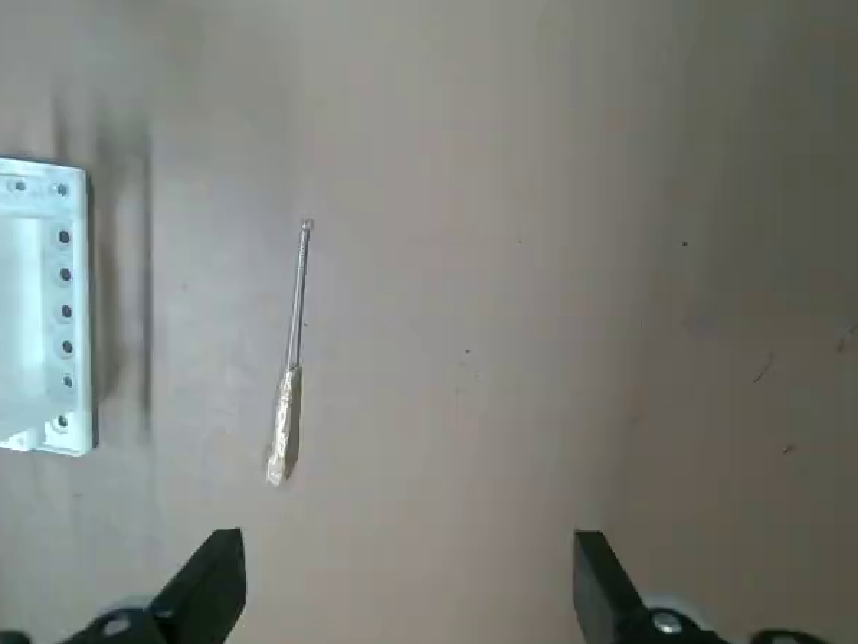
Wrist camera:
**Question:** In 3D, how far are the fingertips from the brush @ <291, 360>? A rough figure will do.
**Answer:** ~11 in

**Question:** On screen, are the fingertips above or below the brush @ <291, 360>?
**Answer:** below

